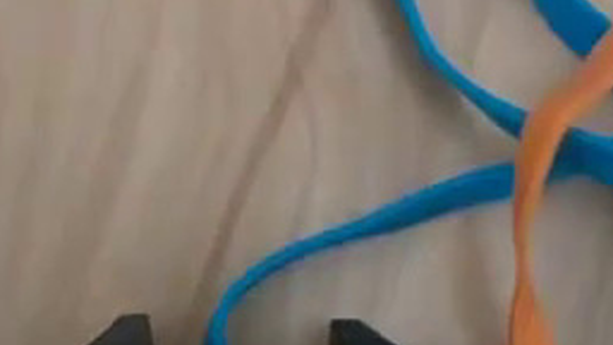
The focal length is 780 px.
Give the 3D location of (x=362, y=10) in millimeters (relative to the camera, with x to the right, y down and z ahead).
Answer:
(7, -23, 114)

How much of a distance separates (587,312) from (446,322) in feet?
0.062

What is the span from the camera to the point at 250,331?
0.341 feet

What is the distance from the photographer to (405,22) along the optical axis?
0.115 metres

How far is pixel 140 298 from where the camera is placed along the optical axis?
0.102 meters

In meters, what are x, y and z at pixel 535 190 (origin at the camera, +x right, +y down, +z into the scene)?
(0.029, 0.003, 0.108)

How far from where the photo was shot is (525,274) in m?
0.108

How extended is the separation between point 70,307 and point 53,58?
35mm

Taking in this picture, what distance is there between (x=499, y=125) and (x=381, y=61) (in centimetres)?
1.8

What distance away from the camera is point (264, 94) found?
0.110 meters

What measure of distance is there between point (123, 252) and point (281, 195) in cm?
2.3

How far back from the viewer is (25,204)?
10.2cm

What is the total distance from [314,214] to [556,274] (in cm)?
3.3

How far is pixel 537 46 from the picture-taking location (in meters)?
0.117

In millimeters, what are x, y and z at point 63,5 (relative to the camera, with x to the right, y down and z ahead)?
(-35, -24, 108)

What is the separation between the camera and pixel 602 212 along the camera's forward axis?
0.114 metres

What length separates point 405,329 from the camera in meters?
0.107
